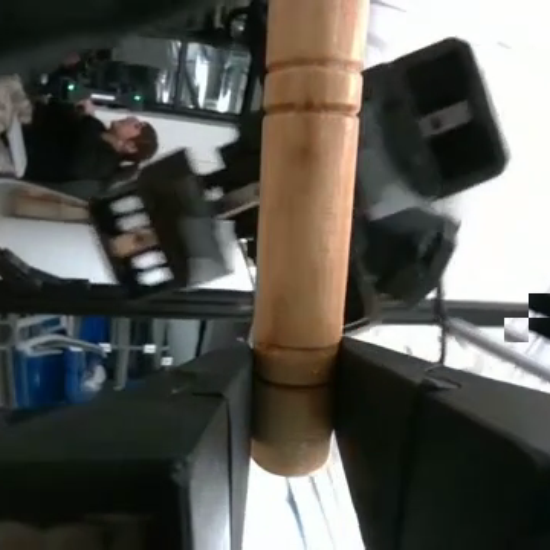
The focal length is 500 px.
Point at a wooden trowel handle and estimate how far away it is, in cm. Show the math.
Position in the image: (307, 184)
Opposite edges: (258, 234), (348, 239)
Size in pixels = sqrt((348 - 258)**2 + (239 - 234)**2) = 90 px
True size ~ 1.7 cm
Depth = focal length * true size / size in pixels = 500 * 1.7 / 90 = 9.4 cm
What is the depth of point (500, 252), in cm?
272.9
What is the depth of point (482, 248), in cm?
287.8
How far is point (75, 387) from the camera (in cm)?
470.4
